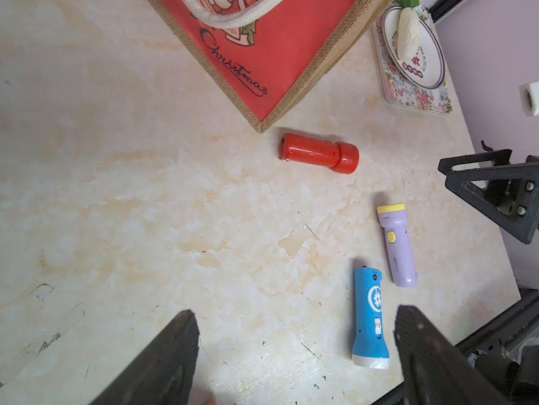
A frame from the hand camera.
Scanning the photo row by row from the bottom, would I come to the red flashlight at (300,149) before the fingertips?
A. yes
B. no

B

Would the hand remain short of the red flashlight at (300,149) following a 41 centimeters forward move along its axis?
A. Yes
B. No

B

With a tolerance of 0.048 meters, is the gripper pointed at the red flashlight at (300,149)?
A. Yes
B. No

B

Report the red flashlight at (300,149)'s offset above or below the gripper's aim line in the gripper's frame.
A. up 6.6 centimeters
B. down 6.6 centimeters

B

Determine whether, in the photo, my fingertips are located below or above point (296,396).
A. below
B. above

B

